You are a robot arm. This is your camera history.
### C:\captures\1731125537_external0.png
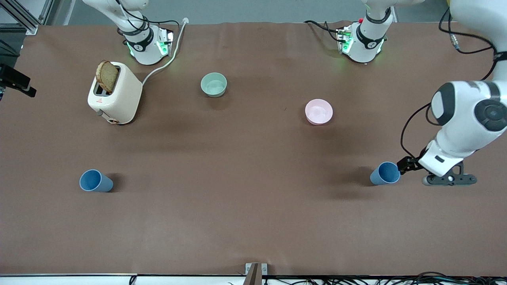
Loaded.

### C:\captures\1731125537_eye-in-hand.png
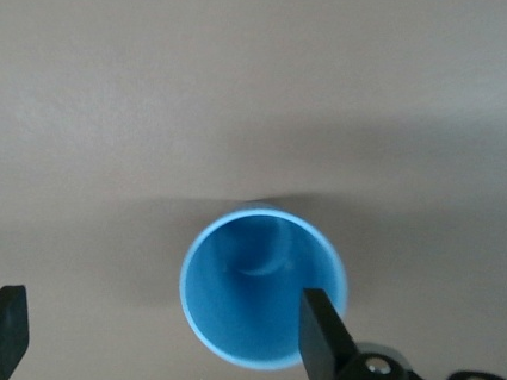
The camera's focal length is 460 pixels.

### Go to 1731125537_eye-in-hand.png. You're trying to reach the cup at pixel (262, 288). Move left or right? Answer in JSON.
{"answer": "right"}

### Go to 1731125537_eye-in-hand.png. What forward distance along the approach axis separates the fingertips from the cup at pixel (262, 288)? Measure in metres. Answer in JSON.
{"answer_m": 0.142}

